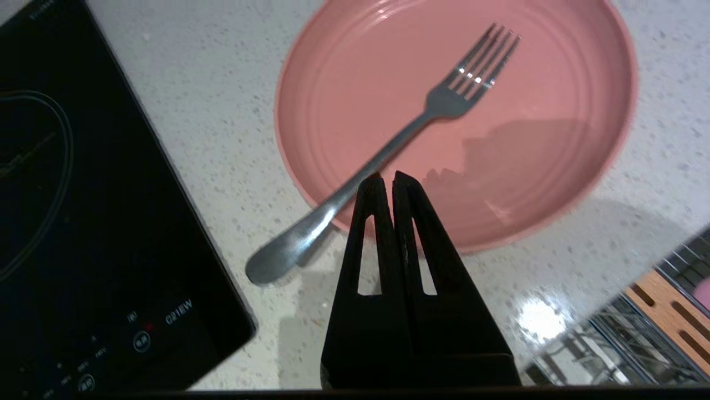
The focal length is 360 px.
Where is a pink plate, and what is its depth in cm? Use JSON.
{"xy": [506, 164], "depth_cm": 20.0}
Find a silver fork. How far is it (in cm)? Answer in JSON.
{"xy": [457, 93], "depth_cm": 21.7}
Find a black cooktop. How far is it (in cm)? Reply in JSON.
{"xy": [124, 318], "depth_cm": 23.8}
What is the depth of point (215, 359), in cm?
21.7
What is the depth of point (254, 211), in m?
0.24
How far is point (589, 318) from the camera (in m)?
0.18
